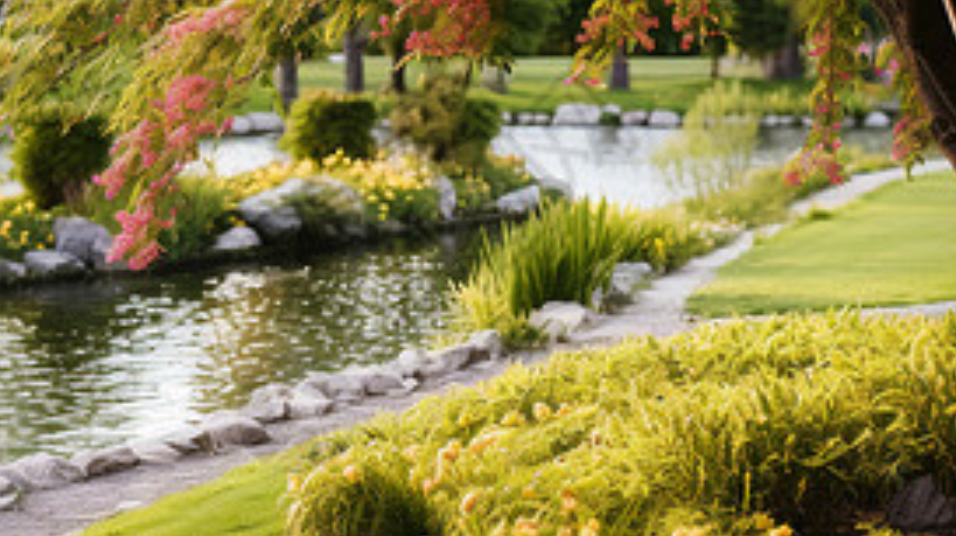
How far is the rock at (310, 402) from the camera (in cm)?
1024.2
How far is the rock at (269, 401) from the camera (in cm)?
1033.2
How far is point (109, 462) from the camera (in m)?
9.10
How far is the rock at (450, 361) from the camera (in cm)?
1160.2
